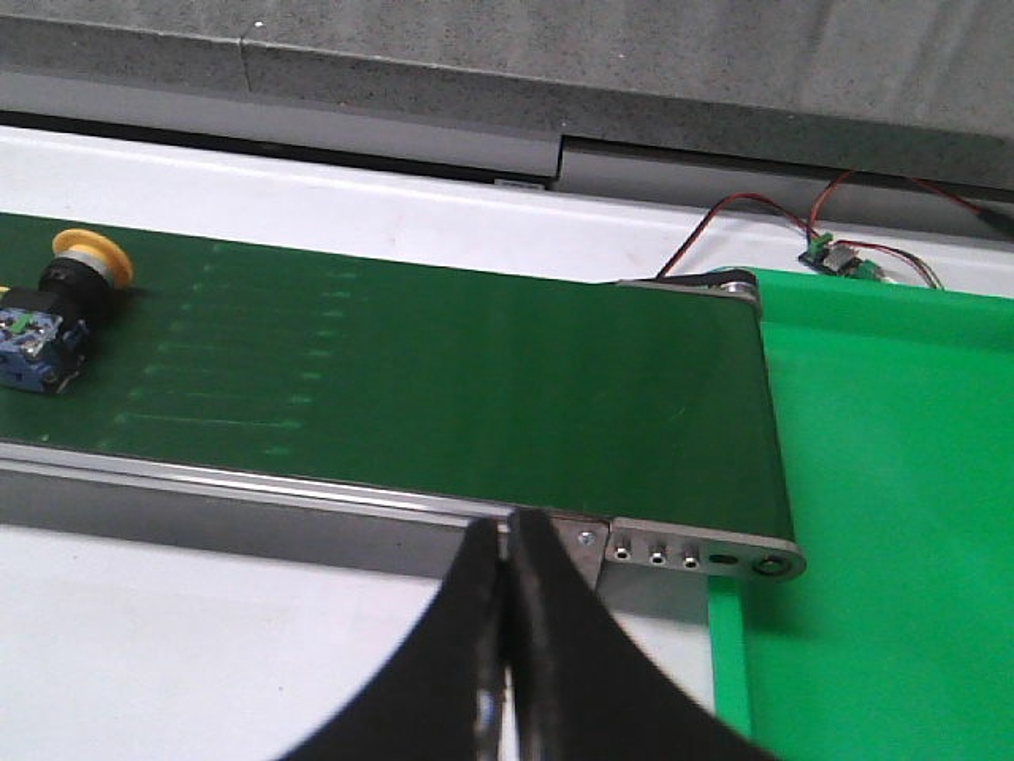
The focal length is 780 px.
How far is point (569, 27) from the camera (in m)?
0.584
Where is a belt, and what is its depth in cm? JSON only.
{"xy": [476, 381], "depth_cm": 37.2}
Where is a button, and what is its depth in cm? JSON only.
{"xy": [53, 313], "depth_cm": 35.0}
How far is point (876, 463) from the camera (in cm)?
43.5
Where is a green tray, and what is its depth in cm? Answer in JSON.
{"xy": [888, 508], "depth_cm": 41.5}
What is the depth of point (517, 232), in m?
0.566
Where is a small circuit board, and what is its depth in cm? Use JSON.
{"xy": [832, 254], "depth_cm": 55.0}
